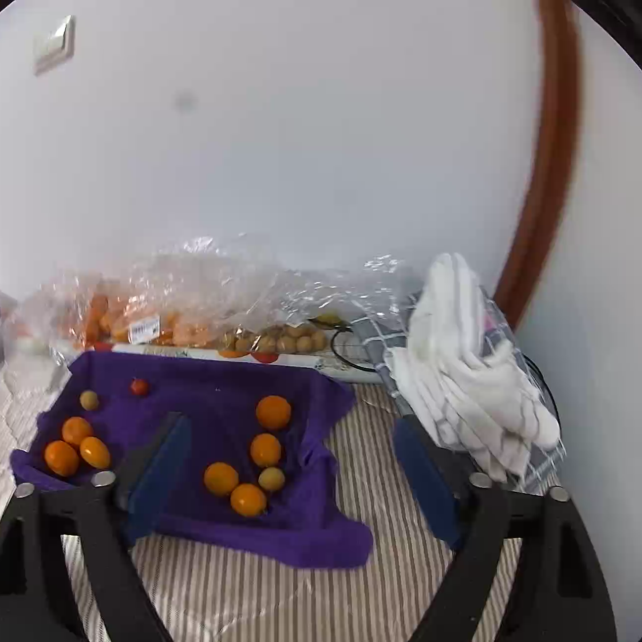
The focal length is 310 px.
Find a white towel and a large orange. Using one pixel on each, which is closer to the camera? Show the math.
White towel: at (477, 404), depth ≈ 26.9 cm
Large orange: at (274, 410), depth ≈ 32.7 cm
Compare the depths: 26.9 < 32.7
Closer: white towel
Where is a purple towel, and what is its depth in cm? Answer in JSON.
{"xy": [304, 531], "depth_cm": 21.5}
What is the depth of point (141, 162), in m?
0.354
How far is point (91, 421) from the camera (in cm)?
31.8
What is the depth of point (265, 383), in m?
0.367
